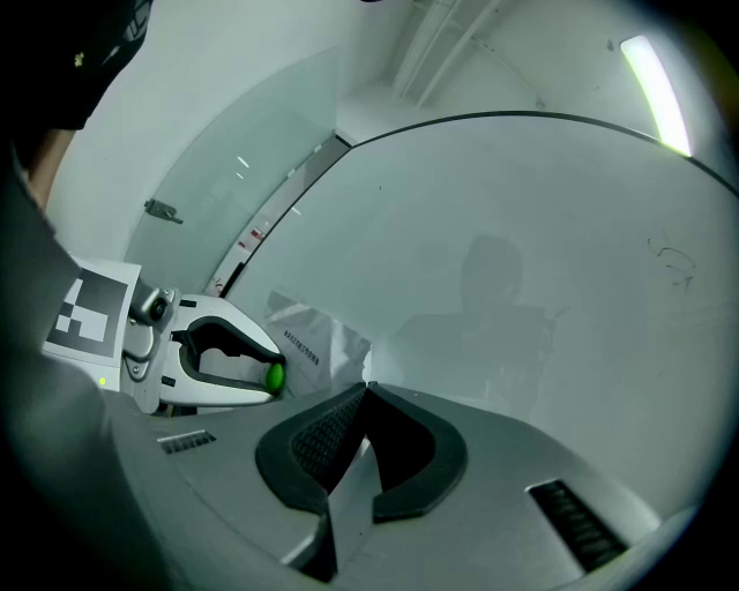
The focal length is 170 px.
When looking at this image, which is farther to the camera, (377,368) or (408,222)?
(408,222)

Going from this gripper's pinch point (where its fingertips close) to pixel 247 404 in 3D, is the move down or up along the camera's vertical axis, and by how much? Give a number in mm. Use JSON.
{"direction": "down", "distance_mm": 39}

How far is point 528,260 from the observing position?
84 millimetres

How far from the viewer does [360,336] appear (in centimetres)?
13.3

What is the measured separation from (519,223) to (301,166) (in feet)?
5.61

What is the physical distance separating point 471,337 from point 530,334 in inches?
1.23

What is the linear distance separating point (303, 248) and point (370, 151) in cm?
30.7

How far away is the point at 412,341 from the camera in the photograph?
10.3 centimetres

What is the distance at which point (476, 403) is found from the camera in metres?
0.07

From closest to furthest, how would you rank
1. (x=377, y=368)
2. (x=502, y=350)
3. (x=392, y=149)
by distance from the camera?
1. (x=502, y=350)
2. (x=377, y=368)
3. (x=392, y=149)

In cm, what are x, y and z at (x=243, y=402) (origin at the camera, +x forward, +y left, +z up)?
(11.0, 10.5, -8.9)

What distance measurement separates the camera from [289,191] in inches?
52.79

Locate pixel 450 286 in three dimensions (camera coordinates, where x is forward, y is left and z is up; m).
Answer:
(0.107, -0.052, 0.005)

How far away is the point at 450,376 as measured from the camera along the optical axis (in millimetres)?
82

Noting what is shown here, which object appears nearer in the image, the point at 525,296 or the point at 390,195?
the point at 525,296

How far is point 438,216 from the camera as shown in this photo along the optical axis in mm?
142

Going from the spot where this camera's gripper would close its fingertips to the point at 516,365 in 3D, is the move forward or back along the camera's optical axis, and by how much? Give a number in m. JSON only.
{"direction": "back", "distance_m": 0.040}

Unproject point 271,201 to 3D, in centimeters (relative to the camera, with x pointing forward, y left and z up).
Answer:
(125.6, 83.2, 78.1)

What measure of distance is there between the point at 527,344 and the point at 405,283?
0.281 feet

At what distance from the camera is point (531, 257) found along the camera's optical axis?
3.28 inches

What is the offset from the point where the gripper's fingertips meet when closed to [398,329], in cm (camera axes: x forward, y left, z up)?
(0.6, -2.5, 3.0)

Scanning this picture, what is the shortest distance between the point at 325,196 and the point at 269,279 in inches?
8.37

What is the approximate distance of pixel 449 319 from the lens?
98 millimetres

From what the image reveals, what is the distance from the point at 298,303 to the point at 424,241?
0.15 meters

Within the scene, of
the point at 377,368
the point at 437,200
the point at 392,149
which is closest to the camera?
the point at 377,368

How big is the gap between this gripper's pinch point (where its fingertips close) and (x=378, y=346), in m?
0.03

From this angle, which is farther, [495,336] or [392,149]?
[392,149]
